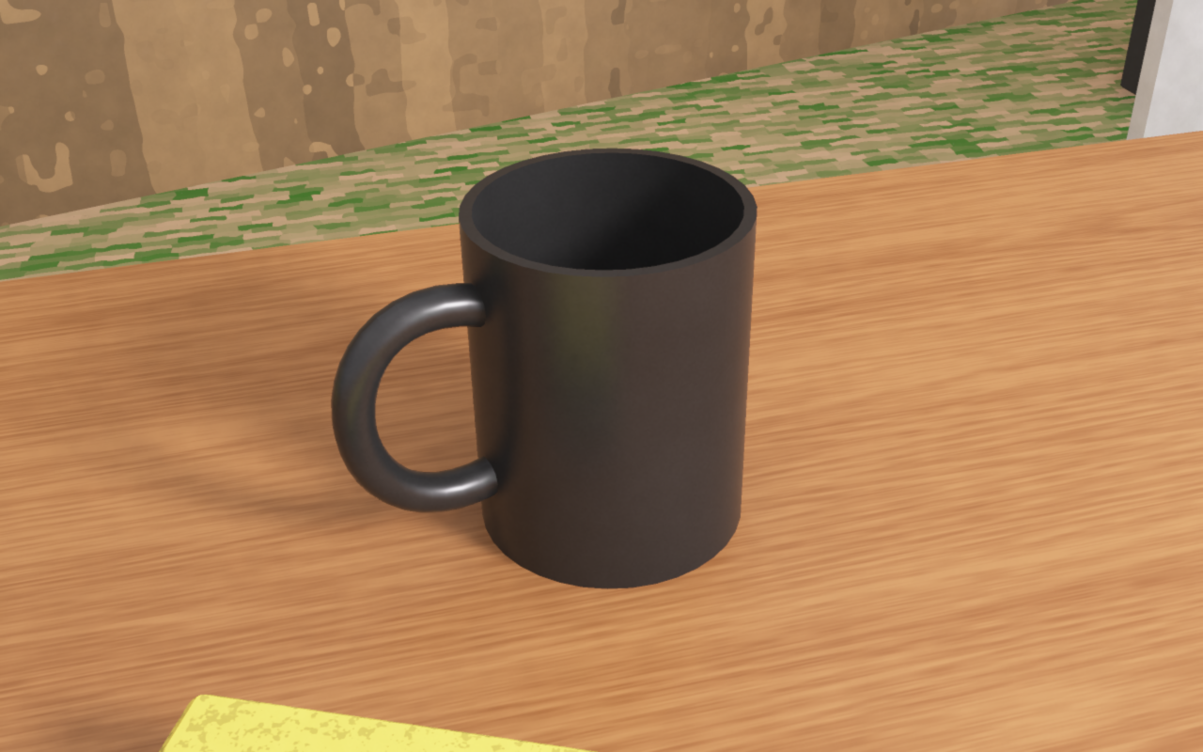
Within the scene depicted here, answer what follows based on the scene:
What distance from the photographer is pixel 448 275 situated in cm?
46.2

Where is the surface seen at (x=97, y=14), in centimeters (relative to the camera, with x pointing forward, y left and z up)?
(224.1, 86.0, 61.6)

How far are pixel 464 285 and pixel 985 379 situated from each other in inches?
7.16

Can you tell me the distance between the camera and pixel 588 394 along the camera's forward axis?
0.293 meters

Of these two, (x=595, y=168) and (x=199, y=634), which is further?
(x=595, y=168)

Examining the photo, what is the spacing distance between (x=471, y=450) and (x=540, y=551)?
59mm

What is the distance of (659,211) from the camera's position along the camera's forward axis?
33.8 centimetres

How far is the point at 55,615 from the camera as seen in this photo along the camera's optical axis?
31.8 centimetres

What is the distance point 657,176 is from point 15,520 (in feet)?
0.631

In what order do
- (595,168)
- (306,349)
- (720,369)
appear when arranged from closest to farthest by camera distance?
(720,369) → (595,168) → (306,349)

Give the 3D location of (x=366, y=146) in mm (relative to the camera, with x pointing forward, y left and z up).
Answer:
(2596, 465, 454)

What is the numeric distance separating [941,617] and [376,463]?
0.454 feet

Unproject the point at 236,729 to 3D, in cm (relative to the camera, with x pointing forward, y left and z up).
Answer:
(25.0, 6.9, -6.7)

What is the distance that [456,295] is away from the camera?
294mm

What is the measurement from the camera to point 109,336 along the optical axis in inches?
16.92

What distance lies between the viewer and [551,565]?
324 millimetres

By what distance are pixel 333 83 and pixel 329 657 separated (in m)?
2.327

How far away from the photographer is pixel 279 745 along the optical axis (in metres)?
0.246

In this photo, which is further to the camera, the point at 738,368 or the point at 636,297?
the point at 738,368

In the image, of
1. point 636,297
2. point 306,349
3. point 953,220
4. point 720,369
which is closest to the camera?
point 636,297

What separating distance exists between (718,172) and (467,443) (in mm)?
111

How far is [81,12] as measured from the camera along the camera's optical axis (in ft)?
7.309
